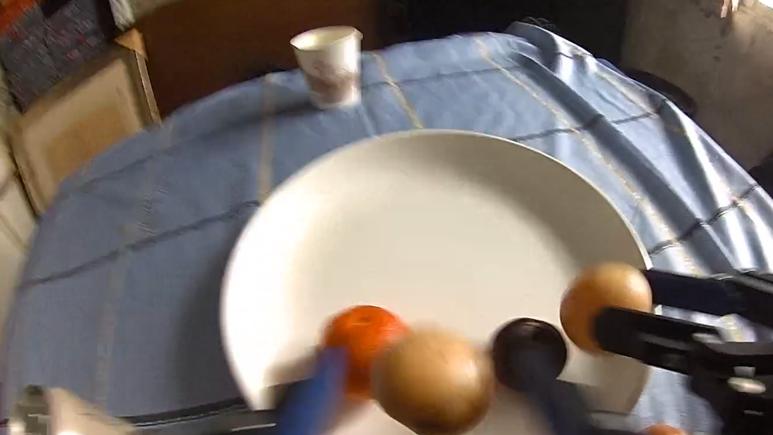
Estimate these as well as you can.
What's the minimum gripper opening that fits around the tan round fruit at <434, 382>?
0.047 m
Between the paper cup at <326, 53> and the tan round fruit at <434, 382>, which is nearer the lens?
The tan round fruit
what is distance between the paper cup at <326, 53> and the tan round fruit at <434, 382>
0.337 m
